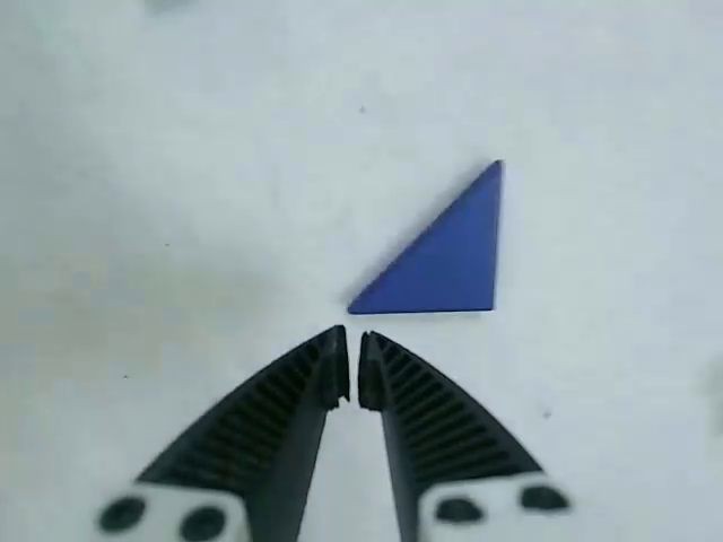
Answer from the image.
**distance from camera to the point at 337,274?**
0.166 m

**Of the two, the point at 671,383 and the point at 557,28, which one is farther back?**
The point at 671,383

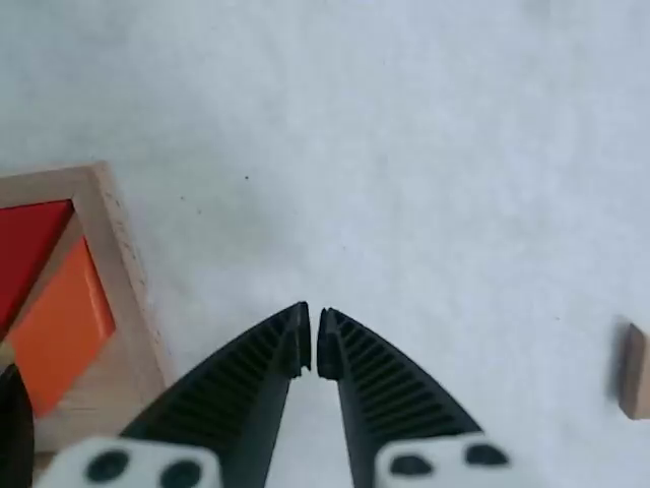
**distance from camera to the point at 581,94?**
0.123 m

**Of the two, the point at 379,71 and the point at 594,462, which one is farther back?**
The point at 594,462

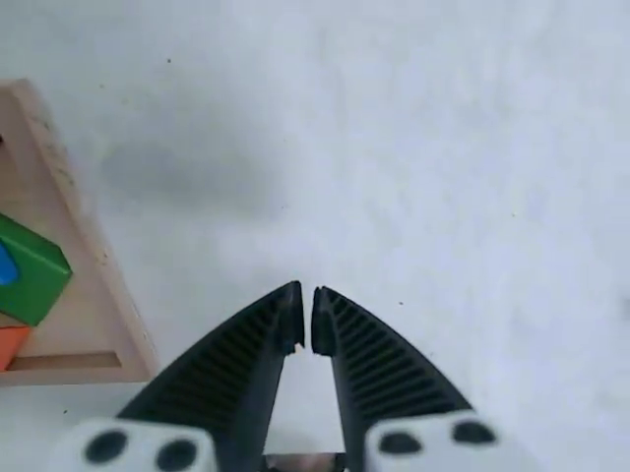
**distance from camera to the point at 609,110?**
0.119 m

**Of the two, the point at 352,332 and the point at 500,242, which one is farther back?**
The point at 500,242

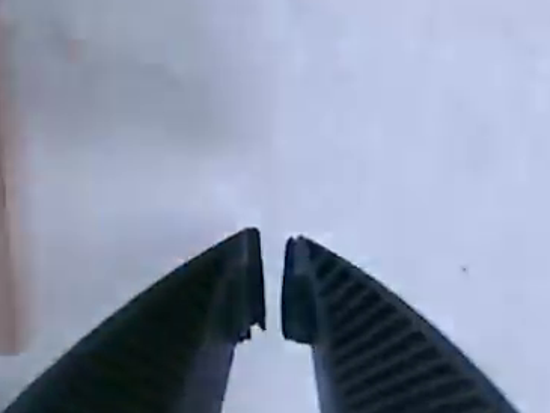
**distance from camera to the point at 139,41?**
0.135 m

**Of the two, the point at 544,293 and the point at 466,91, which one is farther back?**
The point at 544,293

